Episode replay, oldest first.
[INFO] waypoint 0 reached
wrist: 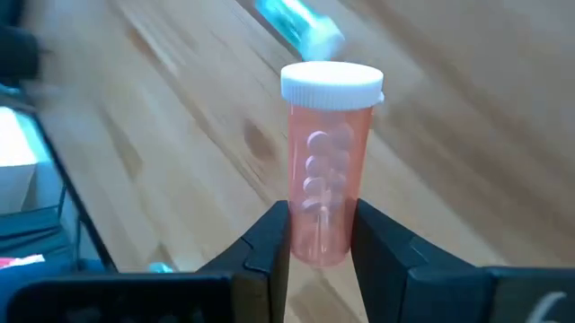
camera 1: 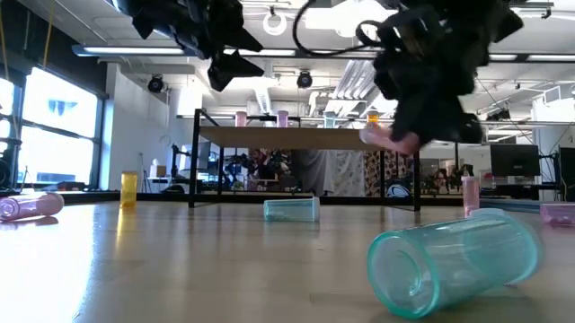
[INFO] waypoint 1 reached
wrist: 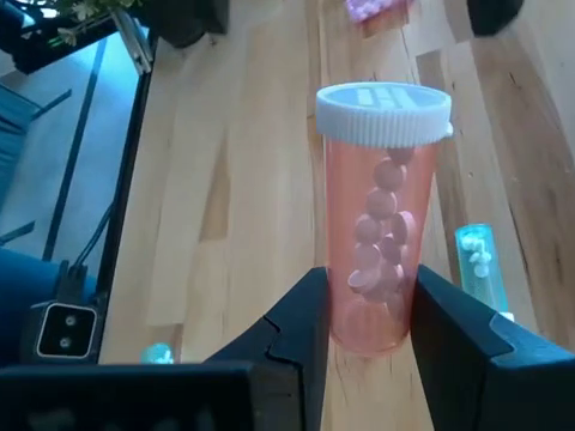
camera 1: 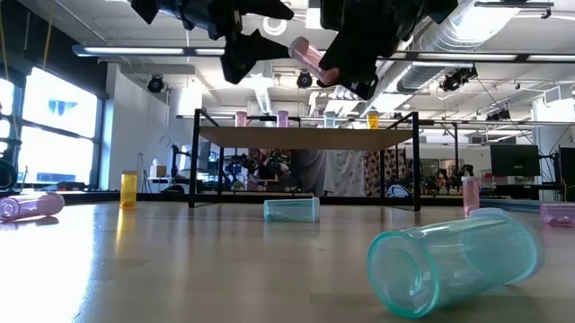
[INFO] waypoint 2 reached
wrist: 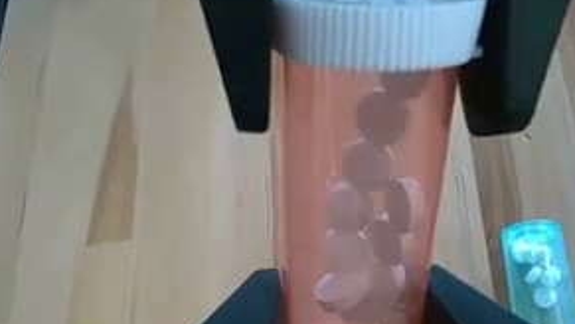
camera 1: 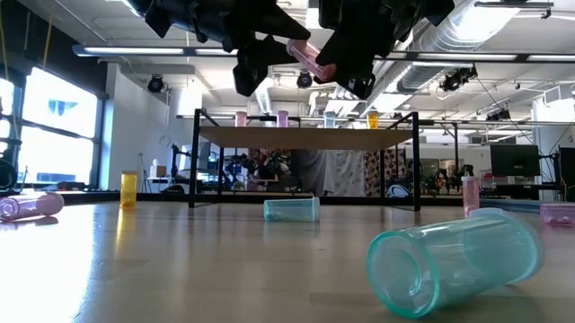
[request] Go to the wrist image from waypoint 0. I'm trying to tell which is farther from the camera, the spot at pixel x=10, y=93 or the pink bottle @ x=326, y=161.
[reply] The spot at pixel x=10, y=93.
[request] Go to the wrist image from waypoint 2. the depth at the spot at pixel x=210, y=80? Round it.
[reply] I'd say 36 centimetres.
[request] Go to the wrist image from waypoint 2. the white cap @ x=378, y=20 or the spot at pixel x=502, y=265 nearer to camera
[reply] Closer: the white cap @ x=378, y=20
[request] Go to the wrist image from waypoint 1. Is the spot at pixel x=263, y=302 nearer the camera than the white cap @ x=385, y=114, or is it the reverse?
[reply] The white cap @ x=385, y=114 sits closer.
